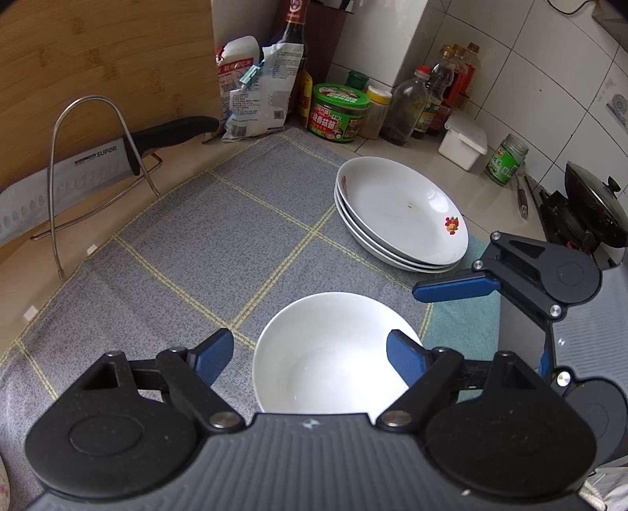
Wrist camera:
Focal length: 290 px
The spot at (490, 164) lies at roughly 600 mm from the camera.
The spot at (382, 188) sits 384 mm from the camera.
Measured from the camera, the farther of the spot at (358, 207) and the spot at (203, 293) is the spot at (358, 207).
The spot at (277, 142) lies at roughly 419 mm from the camera.
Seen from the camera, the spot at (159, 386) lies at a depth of 86 mm.
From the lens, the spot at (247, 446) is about 50 mm away.
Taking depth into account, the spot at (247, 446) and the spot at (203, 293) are 217 mm apart.
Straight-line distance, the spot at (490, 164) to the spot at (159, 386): 774 mm.
